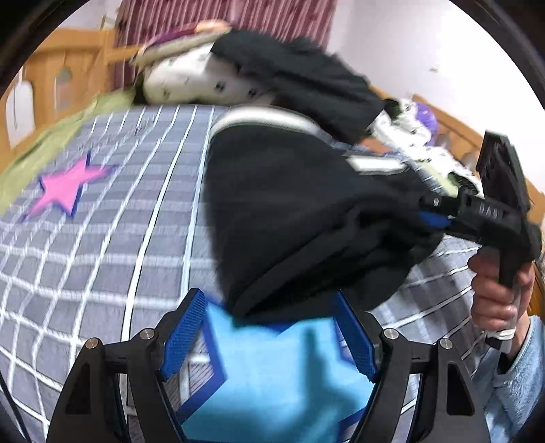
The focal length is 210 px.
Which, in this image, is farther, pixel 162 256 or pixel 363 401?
pixel 162 256

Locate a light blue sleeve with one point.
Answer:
(514, 375)

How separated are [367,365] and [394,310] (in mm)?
127

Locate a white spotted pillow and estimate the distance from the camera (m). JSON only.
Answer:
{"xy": [204, 81], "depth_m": 0.427}

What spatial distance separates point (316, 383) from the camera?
0.11m

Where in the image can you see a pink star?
(64, 190)

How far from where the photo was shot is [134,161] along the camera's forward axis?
0.822ft

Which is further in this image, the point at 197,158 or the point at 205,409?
the point at 197,158

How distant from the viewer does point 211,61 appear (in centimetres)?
40.5

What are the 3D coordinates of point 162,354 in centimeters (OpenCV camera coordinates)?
(-4.0, 4.4, 6.2)

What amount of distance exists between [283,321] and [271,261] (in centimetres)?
5.0

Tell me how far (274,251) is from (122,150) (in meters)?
0.33

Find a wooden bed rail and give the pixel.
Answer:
[61, 85]

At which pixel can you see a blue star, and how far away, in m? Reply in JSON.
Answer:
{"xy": [273, 391], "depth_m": 0.100}

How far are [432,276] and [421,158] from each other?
937 mm

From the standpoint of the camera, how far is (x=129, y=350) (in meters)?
0.06

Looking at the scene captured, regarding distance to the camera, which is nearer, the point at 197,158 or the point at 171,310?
the point at 171,310

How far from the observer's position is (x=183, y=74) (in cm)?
40.7

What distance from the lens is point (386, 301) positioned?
0.17m

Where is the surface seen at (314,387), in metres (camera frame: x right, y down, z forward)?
(0.029, 0.095, 0.104)

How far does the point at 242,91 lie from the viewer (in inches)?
18.62

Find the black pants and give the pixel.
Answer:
(289, 211)

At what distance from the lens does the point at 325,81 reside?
426 mm
